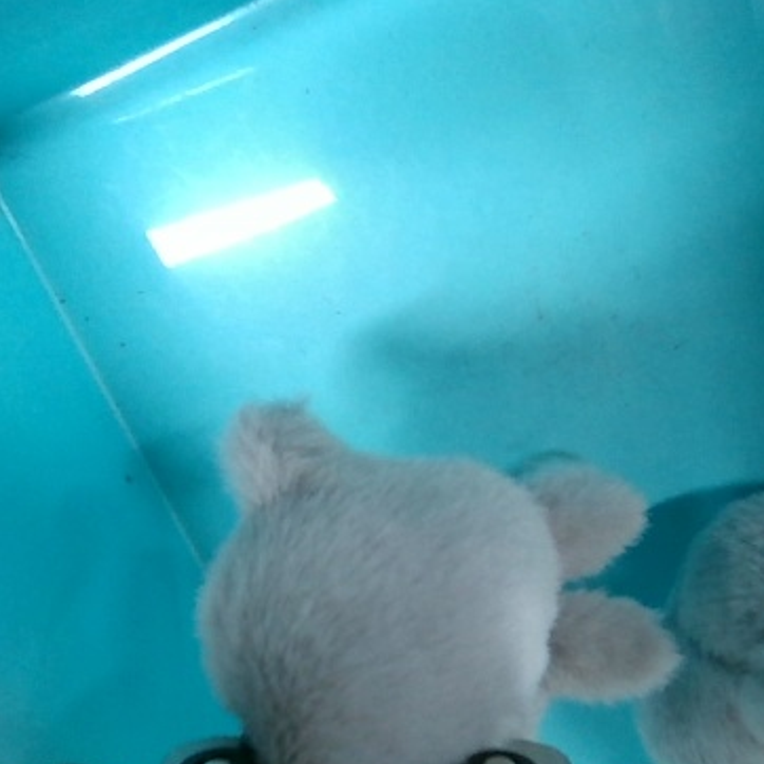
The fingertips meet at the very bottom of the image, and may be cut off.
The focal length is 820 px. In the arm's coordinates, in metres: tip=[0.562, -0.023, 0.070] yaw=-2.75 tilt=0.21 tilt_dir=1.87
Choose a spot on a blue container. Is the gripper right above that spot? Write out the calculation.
Blue container: pixel (682, 197)
Spot straight below the gripper: (397, 566)
Error right in the image ≈ 0.074 m
Error up in the image ≈ 0.101 m
Image right, in the arm's axes = (cos(yaw), sin(yaw)) = (cos(-2.75), sin(-2.75)) = (-0.924, -0.382)
Image up, in the arm's axes = (-sin(yaw), cos(yaw)) = (0.382, -0.924)
Move = error right × image right + error up × image up = 0.074 × (-0.924, -0.382) + 0.101 × (0.382, -0.924) = (-0.030, -0.122) m
Goal = tip + move = (0.562, -0.023) + (-0.030, -0.122) = (0.532, -0.145) m
Distance to move = √((-0.030)² + (-0.122)²) = 0.126 m
Lined up (within 0.02 m)? 0.126 ≥ 0.02, so no
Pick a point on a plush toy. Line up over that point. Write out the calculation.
Plush toy: pixel (395, 629)
Spot straight below the gripper: (397, 566)
Error right in the image ≈ 0.007 m
Error up in the image ≈ 0.046 m (as if seen from straight overhead; perspective puts the point's pixel below the landing spot)
Image right, in the arm's axes = (cos(yaw), sin(yaw)) = (cos(-2.75), sin(-2.75)) = (-0.924, -0.382)
Image up, in the arm's axes = (-sin(yaw), cos(yaw)) = (0.382, -0.924)
Move = error right × image right + error up × image up = 0.007 × (-0.924, -0.382) + 0.046 × (0.382, -0.924) = (0.011, -0.045) m
Goal = tip + move = (0.562, -0.023) + (0.011, -0.045) = (0.573, -0.068) m
Distance to move = √(0.011² + (-0.045)²) = 0.046 m
Lined up before moving (within 0.02 m)? 0.046 ≥ 0.02, so no
